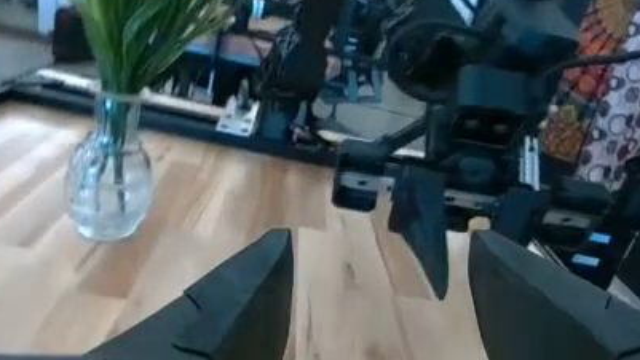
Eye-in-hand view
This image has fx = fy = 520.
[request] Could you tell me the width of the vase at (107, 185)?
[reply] I'd say 0.06 metres.
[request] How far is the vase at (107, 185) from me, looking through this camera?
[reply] The camera is 0.43 metres from the vase at (107, 185).
